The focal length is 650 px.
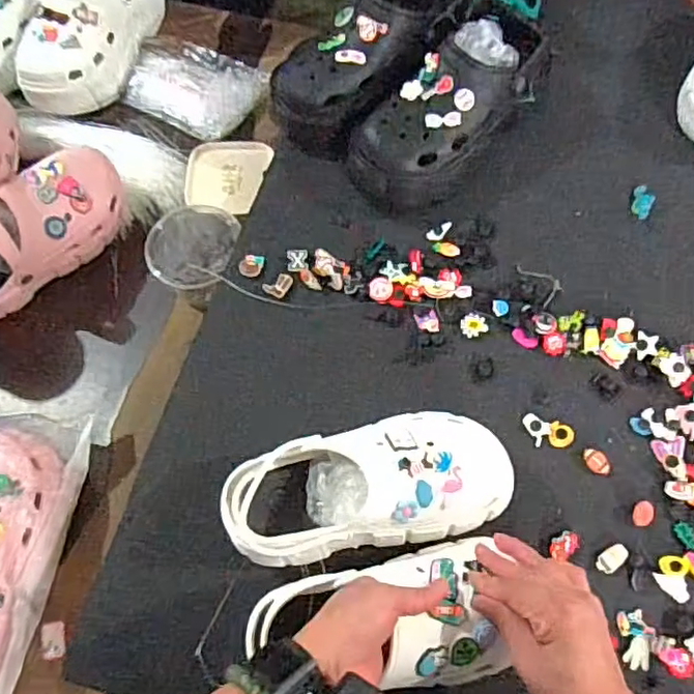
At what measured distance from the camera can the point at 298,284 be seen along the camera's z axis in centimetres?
71.0

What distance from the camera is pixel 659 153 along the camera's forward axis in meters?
0.74

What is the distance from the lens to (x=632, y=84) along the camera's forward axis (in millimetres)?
794

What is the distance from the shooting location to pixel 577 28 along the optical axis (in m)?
0.88

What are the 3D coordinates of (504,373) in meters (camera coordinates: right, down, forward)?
(0.162, 0.028, 0.648)

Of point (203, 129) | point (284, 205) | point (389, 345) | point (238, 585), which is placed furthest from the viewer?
point (203, 129)

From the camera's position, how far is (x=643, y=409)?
61.5 centimetres

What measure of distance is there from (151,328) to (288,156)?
27.0cm

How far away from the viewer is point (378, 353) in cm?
67.1

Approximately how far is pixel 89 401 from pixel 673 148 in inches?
29.01

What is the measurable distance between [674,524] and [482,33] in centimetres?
53.9

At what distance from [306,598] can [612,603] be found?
27.9 cm

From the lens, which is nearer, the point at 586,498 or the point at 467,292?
the point at 586,498

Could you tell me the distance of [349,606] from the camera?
0.44 meters

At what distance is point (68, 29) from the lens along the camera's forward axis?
925mm

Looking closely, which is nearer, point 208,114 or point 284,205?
point 284,205

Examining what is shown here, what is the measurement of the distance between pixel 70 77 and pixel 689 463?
2.949 feet

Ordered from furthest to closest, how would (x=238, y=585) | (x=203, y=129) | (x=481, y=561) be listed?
1. (x=203, y=129)
2. (x=238, y=585)
3. (x=481, y=561)

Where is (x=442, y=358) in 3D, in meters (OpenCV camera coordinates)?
(0.099, 0.014, 0.659)

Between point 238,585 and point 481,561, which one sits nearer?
point 481,561

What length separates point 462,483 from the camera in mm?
528

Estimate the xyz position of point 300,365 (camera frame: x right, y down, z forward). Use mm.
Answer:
(-46, 21, 676)

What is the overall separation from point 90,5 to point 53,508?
0.67 meters
